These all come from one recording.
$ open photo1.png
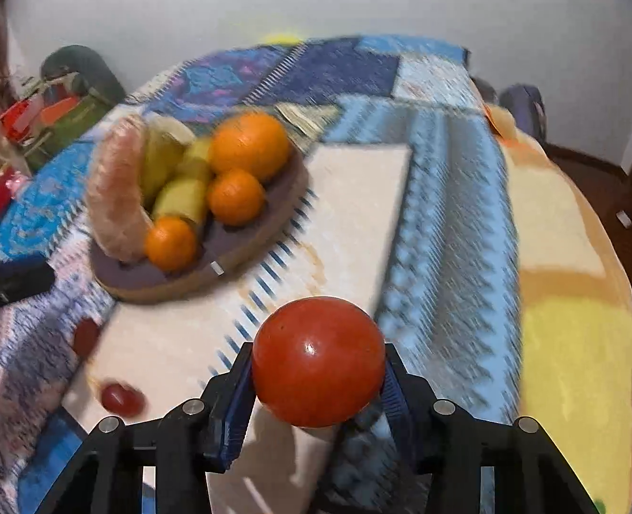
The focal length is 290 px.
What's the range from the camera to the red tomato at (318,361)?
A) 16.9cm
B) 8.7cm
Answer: B
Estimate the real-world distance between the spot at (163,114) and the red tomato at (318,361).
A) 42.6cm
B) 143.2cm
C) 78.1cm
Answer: A
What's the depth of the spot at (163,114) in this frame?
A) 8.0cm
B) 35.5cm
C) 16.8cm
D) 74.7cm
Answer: B
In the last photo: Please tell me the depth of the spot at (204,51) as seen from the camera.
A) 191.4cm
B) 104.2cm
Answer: B
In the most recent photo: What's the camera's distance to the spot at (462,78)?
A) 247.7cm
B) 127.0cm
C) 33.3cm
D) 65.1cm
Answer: C
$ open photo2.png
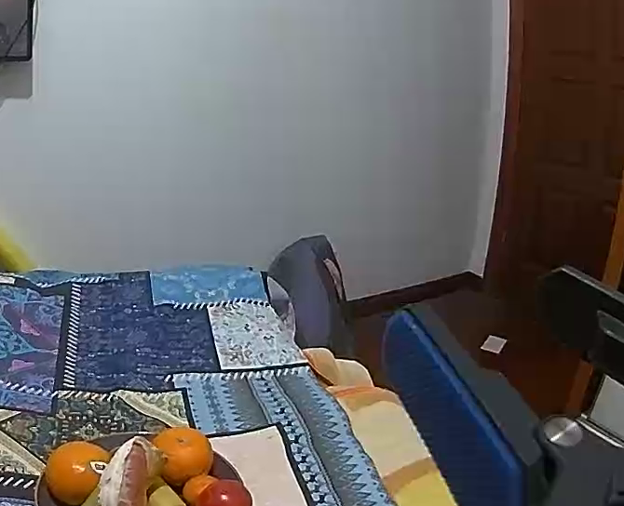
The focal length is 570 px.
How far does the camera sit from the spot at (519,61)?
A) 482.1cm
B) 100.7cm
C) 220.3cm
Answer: C
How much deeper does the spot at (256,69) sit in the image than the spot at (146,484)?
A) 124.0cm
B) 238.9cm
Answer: A
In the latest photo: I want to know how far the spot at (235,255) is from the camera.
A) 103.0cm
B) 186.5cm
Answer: B
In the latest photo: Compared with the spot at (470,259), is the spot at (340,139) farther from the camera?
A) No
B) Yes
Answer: A
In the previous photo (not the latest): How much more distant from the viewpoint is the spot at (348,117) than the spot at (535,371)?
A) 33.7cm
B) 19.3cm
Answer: B
